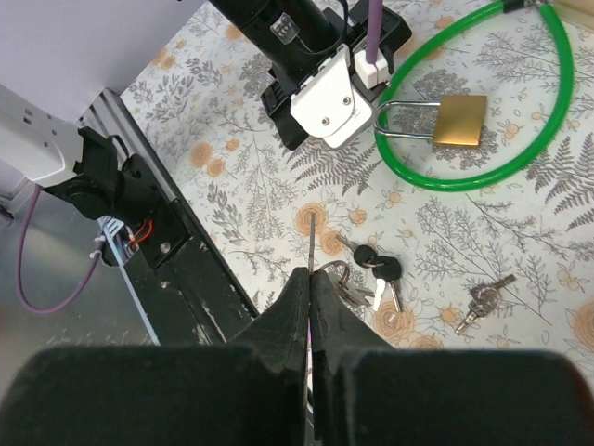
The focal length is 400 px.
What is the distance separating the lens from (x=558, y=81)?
37.9 centimetres

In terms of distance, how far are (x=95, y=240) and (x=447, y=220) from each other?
51.4cm

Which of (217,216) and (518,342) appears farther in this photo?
(217,216)

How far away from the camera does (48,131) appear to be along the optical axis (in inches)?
16.82

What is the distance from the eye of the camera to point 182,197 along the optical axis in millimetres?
573

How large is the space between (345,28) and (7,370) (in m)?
0.69

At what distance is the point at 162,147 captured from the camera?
2.046 feet

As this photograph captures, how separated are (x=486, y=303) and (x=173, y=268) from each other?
14.92 inches

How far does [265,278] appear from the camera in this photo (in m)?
0.46

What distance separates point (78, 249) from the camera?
63.9 centimetres

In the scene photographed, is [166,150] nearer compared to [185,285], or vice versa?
[185,285]

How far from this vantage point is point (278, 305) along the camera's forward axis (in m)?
0.10

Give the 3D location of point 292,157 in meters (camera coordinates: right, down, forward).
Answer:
(-0.005, -0.081, 0.500)

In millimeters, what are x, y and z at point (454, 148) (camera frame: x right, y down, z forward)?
(162, -77, 406)

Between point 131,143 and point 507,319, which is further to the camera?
point 131,143

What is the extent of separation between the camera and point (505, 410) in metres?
0.03
